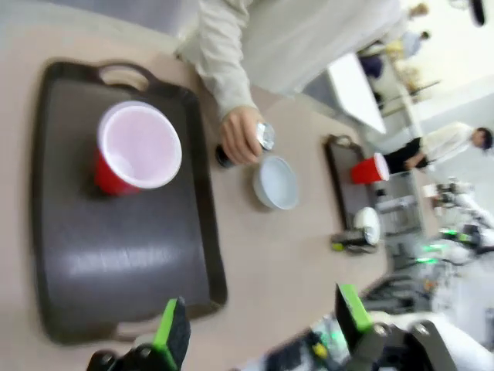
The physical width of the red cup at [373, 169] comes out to 87 mm.
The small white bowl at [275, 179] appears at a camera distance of 593 mm.
